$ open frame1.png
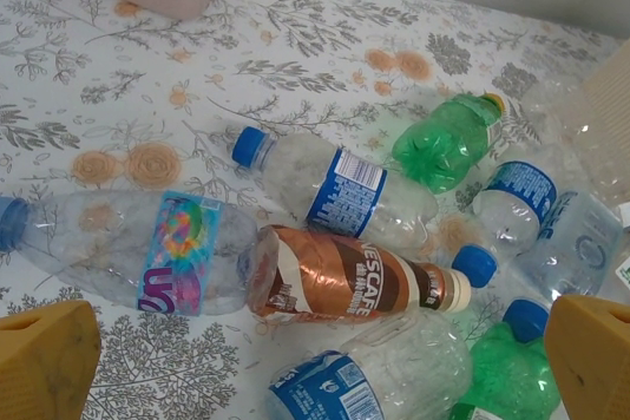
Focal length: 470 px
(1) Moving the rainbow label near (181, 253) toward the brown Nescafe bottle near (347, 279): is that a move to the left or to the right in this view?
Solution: Right.
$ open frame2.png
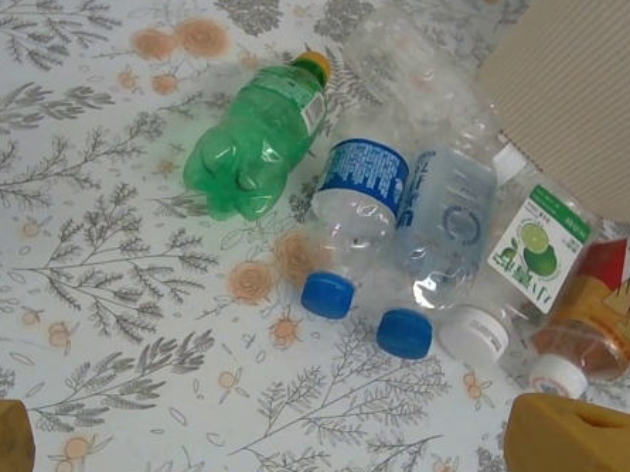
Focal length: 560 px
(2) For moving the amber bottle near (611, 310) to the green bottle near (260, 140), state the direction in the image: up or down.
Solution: Up.
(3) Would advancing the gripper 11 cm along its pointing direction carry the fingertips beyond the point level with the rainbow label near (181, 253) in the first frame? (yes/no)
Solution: No.
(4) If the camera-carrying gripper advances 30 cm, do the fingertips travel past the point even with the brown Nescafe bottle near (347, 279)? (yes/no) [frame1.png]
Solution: Yes.
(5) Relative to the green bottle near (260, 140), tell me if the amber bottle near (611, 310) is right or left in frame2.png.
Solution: Right.
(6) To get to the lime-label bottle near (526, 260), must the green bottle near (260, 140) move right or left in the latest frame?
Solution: Right.
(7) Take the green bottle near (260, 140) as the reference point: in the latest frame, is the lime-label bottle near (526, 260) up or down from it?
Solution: Down.
